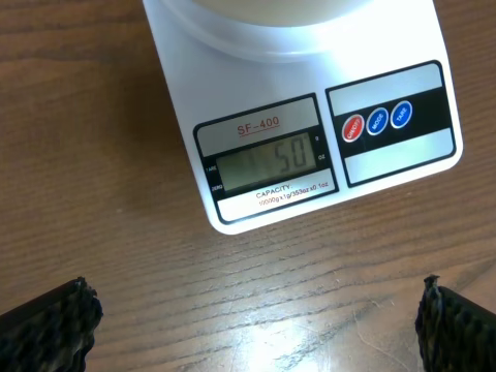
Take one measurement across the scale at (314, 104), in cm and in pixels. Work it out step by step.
Real size ≈ 14.8 cm
Edges: (178, 120), (443, 44)
Size in pixels = sqrt((443 - 178)^2 + (120 - 44)^2) = 276 px
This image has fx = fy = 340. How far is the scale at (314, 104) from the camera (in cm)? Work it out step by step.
Distance from the camera = focal length * real size / size in pixels = 340 * 14.8 / 276 = 18.2 cm
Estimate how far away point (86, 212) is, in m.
0.187
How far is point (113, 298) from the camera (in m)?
0.189
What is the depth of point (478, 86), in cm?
20.7
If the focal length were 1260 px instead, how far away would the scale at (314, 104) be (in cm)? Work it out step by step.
Distance from the camera = focal length * real size / size in pixels = 1260 * 14.8 / 276 = 67.6 cm
